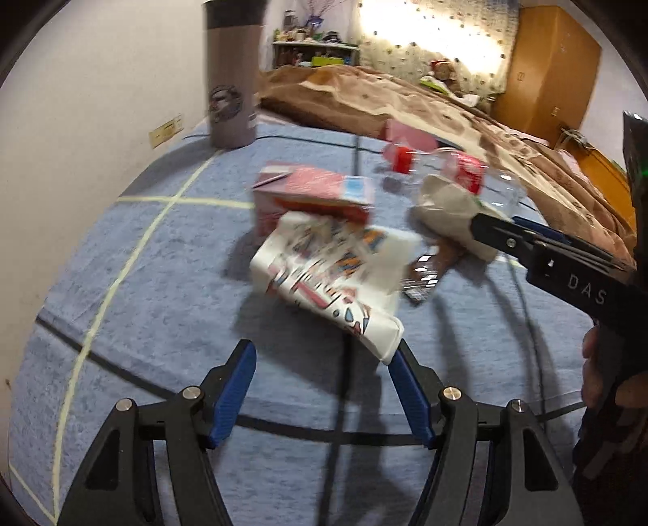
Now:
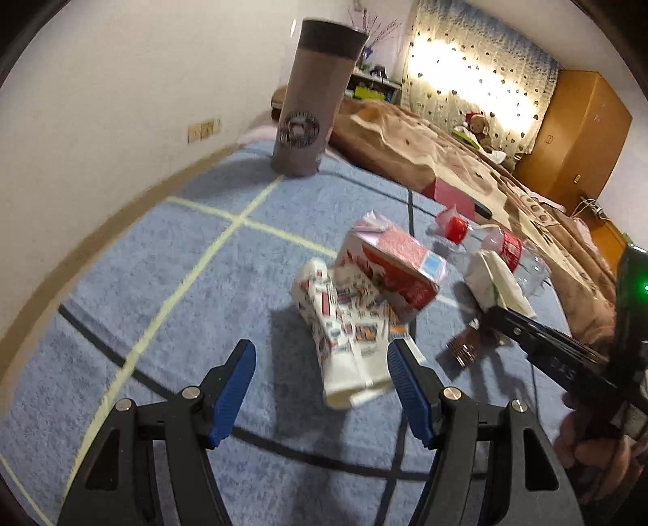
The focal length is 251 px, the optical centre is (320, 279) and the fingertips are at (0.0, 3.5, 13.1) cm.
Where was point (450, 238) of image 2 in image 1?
[400, 170]
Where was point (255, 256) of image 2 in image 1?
[184, 228]
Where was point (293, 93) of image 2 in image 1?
[209, 71]
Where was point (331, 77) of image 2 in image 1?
[244, 47]
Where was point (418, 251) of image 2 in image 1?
[335, 180]
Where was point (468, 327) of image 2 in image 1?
[424, 255]
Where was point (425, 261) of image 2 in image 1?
[346, 187]
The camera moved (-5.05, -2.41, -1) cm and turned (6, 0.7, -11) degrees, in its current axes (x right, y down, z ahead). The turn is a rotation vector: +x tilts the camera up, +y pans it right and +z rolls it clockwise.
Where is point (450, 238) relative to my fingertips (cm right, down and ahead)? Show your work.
In image 1: (400, 170)
Lens distortion: too large to triangulate
Depth by eye ~ 24.7 cm
Right of the camera ~ 14.3 cm
Down from the camera ~ -4.6 cm
Offset = (right, down, depth) - fingertips = (14.3, -4.6, 24.7) - (0.0, 3.5, 13.1) = (14.3, -8.1, 11.6) cm
Between the fingers? no
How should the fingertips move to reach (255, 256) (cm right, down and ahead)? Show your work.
In image 1: (184, 228)
Lens distortion: too large to triangulate
Depth by eye ~ 18.4 cm
Right of the camera = (x - centre x) * depth / focal length = (255 - 320) * 18.4 / 251 = -4.8 cm
Down from the camera = (y - centre y) * depth / focal length = (256 - 279) * 18.4 / 251 = -1.7 cm
Offset = (right, down, depth) - fingertips = (-4.8, -1.7, 18.4) - (0.0, 3.5, 13.1) = (-4.8, -5.2, 5.3) cm
Between the fingers? no
